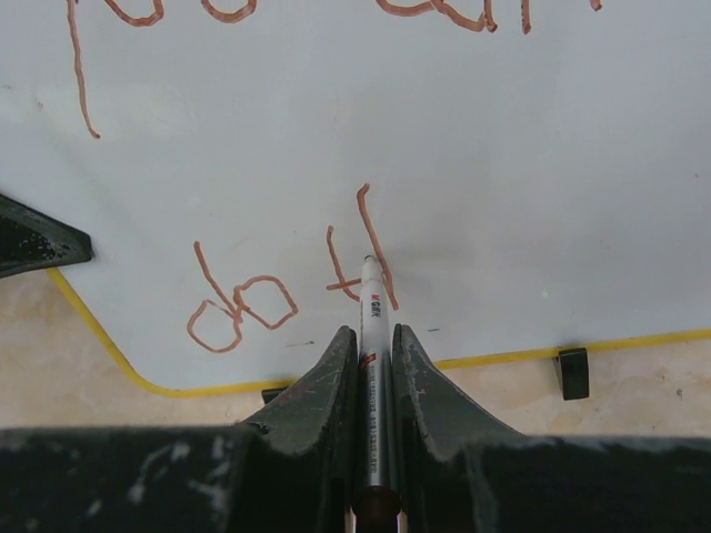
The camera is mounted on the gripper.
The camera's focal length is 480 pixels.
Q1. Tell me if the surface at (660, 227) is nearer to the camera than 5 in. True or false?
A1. False.

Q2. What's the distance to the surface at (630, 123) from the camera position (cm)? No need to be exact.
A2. 17 cm, roughly.

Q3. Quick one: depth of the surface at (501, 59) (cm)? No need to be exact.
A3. It's 16 cm away.

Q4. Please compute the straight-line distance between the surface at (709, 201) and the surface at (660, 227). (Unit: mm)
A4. Just about 20 mm.

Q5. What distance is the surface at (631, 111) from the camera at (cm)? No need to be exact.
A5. The surface at (631, 111) sits about 17 cm away.

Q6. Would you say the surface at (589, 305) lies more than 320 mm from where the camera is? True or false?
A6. False.

